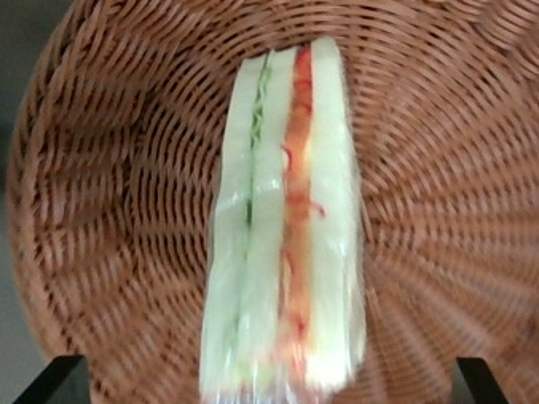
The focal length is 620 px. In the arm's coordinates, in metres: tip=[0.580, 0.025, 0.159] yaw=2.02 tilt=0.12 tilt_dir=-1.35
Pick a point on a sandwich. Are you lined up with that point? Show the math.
Sandwich: at (286, 240)
Going straight down, the gripper lands at: (298, 309)
Gap right in the picture ~ -0.007 m
Gap up in the picture ~ 0.019 m
Picture right, in the arm's axes = (cos(yaw), sin(yaw)) = (cos(2.02), sin(2.02)) = (-0.434, 0.901)
Picture up, in the arm's axes = (-sin(yaw), cos(yaw)) = (-0.901, -0.434)
Move = gap right * picture right + gap up * picture up = -0.007 * (-0.434, 0.901) + 0.019 * (-0.901, -0.434) = (-0.014, -0.015) m
Target = tip + move = (0.580, 0.025) + (-0.014, -0.015) = (0.566, 0.010) m
Distance to move = sqrt((-0.014)**2 + (-0.015)**2) = 0.021 m
Lined up (within 0.02 m)? 0.021 >= 0.02, so no
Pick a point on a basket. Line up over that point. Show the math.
Basket: at (493, 176)
Going straight down, the gripper lands at: (298, 309)
Gap right in the picture ~ 0.079 m
Gap up in the picture ~ 0.028 m
Picture right, in the arm's axes = (cos(yaw), sin(yaw)) = (cos(2.02), sin(2.02)) = (-0.434, 0.901)
Picture up, in the arm's axes = (-sin(yaw), cos(yaw)) = (-0.901, -0.434)
Move = gap right * picture right + gap up * picture up = 0.079 * (-0.434, 0.901) + 0.028 * (-0.901, -0.434) = (-0.060, 0.059) m
Target = tip + move = (0.580, 0.025) + (-0.060, 0.059) = (0.520, 0.084) m
Distance to move = sqrt((-0.060)**2 + 0.059**2) = 0.084 m
Lined up to begin with (within 0.02 m)? 0.084 >= 0.02, so no
